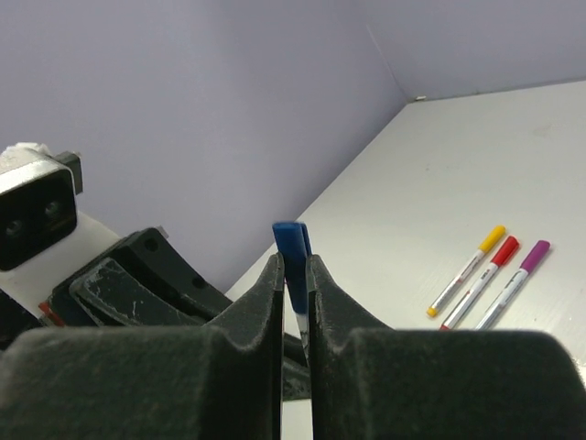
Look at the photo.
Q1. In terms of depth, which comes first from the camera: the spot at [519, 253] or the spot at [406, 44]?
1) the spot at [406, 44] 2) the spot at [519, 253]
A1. 2

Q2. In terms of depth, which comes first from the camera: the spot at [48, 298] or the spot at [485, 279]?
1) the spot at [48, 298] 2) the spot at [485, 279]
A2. 1

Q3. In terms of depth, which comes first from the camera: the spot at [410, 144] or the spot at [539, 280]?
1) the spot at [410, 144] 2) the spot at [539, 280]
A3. 2

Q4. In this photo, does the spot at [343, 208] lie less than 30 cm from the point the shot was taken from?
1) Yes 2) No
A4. 2

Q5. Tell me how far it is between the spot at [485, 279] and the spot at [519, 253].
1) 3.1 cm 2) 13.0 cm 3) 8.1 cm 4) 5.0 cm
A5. 4

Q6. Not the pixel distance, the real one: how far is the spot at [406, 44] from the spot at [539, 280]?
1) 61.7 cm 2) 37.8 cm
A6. 1

